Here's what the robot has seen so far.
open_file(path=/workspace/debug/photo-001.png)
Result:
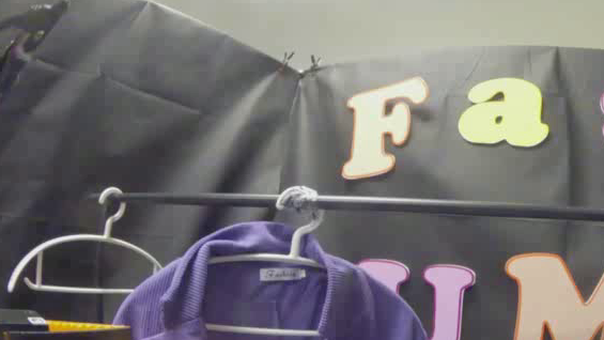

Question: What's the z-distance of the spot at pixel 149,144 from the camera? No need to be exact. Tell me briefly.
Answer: Approximately 911 millimeters.

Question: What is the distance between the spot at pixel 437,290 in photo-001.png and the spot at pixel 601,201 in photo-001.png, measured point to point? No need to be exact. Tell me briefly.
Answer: 467 millimeters

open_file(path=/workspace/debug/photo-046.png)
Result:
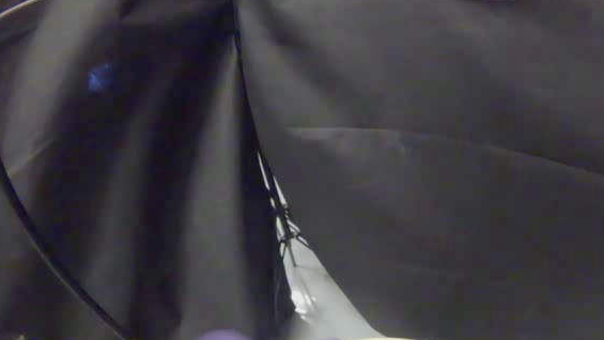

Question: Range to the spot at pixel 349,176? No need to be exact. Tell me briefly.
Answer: About 672 millimeters.

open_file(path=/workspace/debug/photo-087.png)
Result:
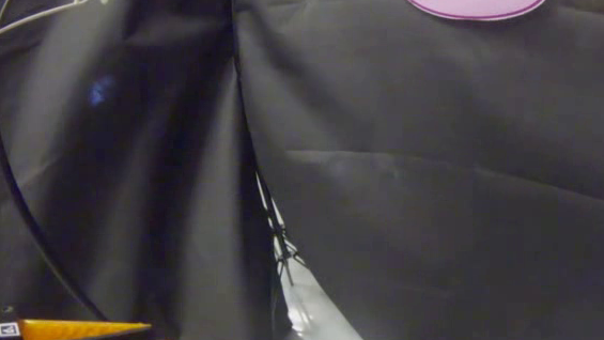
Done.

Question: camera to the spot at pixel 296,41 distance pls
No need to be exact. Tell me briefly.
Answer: 655 millimeters from the camera.

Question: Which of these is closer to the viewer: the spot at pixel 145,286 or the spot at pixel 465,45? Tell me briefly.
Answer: It looks like the spot at pixel 465,45 is nearer.

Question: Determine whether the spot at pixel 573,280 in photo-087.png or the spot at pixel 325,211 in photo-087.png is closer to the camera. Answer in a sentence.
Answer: The spot at pixel 573,280 in photo-087.png is closer to the camera.

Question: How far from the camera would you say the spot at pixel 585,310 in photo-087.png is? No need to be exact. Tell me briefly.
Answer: Approximately 464 millimeters.

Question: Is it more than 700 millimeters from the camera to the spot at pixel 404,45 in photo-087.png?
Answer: No

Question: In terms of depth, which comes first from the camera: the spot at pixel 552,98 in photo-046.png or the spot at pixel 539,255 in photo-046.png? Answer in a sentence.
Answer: The spot at pixel 552,98 in photo-046.png is the nearer one.

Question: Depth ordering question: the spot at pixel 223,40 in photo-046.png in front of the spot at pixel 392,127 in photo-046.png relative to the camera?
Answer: No

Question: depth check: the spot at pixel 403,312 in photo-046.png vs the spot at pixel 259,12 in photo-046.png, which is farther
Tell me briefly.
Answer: My answer is the spot at pixel 403,312 in photo-046.png.

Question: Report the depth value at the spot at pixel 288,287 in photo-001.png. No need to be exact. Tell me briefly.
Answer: I'd say 388 millimeters.

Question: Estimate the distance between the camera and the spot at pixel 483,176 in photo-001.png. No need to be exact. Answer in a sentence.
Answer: The spot at pixel 483,176 in photo-001.png sits about 747 millimeters away.

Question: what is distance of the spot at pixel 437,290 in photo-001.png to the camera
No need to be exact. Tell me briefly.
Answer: Roughly 703 millimeters from the viewpoint.

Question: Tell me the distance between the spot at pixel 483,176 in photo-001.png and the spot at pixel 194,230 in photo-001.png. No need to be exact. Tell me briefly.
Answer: It's about 756 millimeters.

